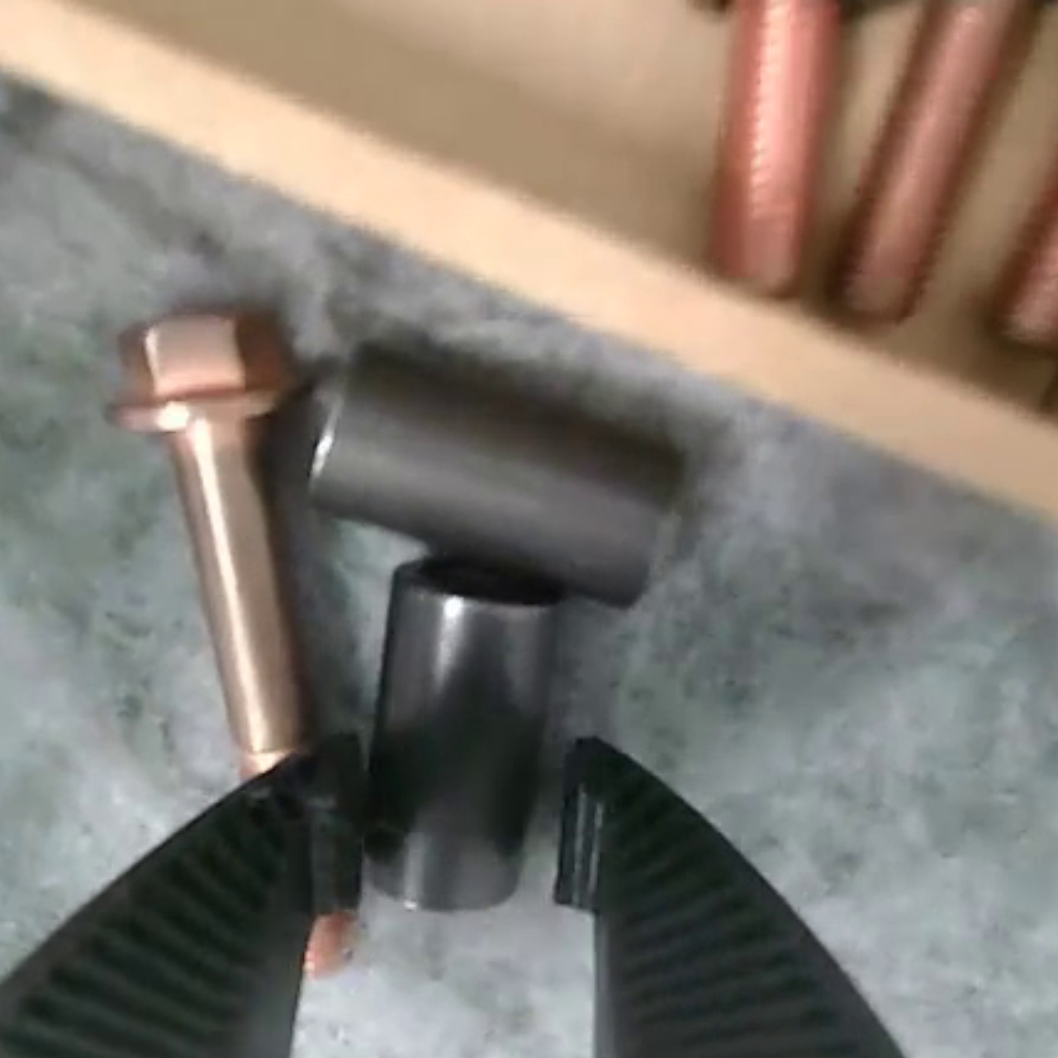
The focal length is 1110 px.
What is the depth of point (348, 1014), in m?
0.130
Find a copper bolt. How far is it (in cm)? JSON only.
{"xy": [234, 548], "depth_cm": 11.2}
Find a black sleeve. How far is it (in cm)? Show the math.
Position in the image: (462, 719)
Endpoints: (433, 911), (484, 565)
Apparent size = sqrt((484 - 433)**2 + (911 - 565)**2) = 350 px
Physical size ~ 3.5 cm
Distance = focal length * physical size / apparent size = 1110 * 3.5 / 350 = 11.1 cm
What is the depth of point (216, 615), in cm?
11.4
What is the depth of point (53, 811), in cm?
12.6
